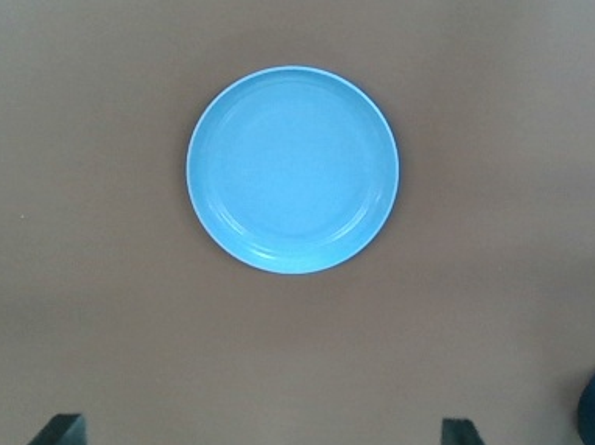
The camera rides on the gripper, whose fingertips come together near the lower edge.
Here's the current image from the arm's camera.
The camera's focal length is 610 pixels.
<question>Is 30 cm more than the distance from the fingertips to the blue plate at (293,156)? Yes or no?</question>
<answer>No.</answer>
